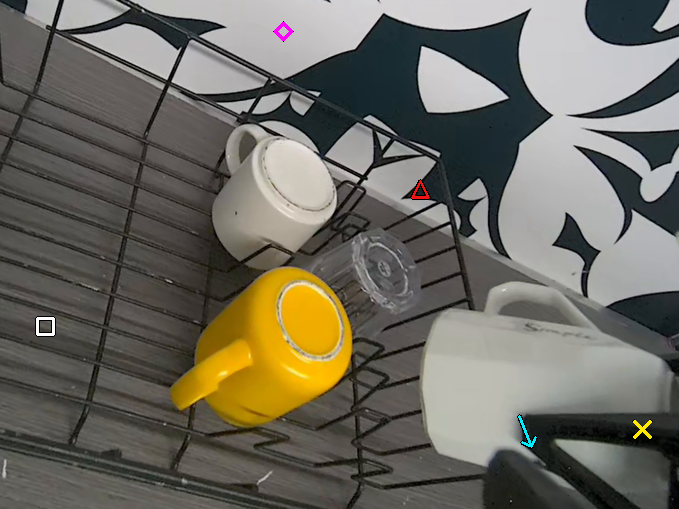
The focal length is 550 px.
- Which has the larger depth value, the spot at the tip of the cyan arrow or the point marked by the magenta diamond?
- The point marked by the magenta diamond
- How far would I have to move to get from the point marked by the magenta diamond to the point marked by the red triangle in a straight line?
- 28.6 cm
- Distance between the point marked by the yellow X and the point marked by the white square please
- 34.1 cm
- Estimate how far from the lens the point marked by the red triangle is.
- 75.2 cm
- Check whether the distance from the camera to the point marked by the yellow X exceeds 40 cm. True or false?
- False
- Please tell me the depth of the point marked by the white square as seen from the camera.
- 36.3 cm
